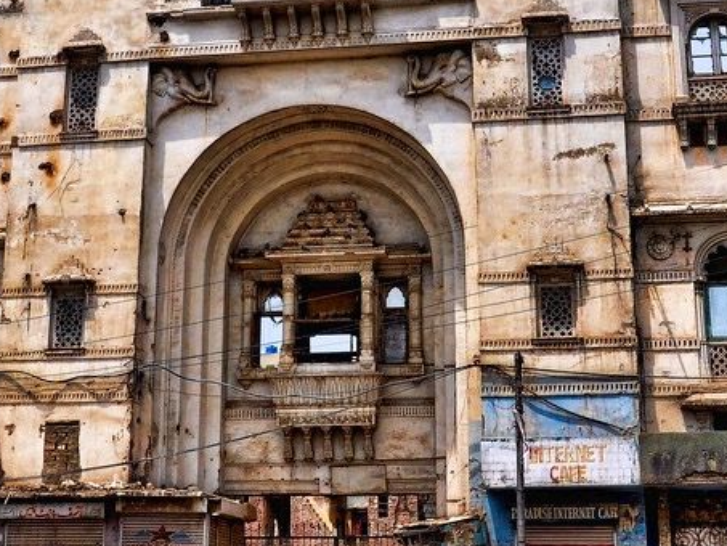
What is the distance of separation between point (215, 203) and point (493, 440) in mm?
7831

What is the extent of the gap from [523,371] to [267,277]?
20.8ft

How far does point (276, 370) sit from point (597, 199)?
723 cm

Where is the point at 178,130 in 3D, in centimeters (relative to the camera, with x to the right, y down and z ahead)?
(-373, -287, 2629)

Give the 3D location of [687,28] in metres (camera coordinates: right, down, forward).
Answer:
(6.32, -4.77, 25.17)

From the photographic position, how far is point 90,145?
85.7 feet

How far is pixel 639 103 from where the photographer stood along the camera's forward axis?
24.9 m

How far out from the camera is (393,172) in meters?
26.6

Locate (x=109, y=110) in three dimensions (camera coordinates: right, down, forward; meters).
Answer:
(-5.10, -3.28, 26.19)

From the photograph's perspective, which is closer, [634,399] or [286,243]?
[634,399]

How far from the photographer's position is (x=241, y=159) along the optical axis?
2676 cm

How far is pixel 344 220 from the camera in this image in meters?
27.0

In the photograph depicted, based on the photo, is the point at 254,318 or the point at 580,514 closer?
the point at 580,514

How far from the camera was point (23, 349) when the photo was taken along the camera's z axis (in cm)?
2539

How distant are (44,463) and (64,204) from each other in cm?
504

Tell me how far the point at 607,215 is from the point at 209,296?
27.2ft

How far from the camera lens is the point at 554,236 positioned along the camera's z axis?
79.0 feet

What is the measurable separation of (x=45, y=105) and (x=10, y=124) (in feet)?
3.87

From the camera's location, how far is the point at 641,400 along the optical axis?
2347 cm

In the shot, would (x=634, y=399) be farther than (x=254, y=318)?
No

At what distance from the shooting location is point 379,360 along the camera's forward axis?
26.2 metres
